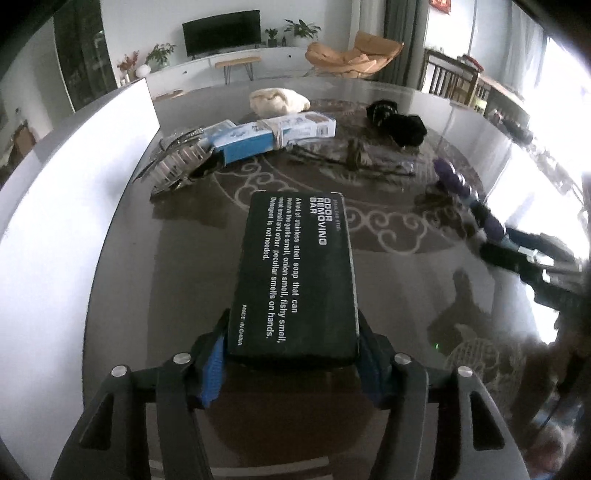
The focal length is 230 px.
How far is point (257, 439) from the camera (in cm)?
9.5
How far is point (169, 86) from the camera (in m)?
1.83
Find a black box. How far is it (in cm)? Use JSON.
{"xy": [294, 305], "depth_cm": 9.6}
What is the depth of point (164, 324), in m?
0.13
